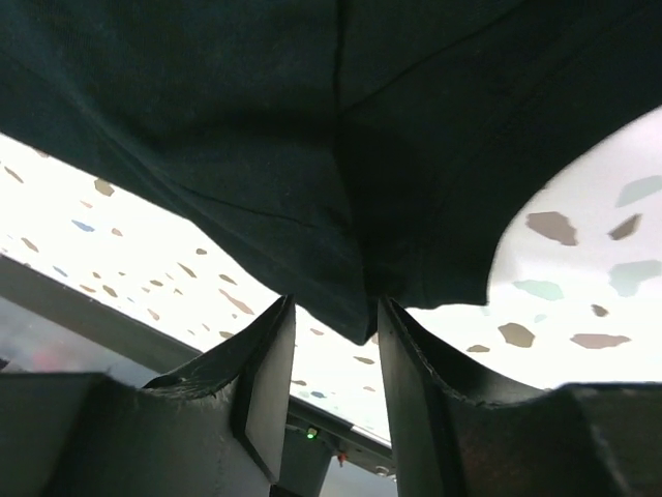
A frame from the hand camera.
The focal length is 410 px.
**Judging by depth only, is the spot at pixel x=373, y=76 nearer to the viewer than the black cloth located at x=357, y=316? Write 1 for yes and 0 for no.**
1

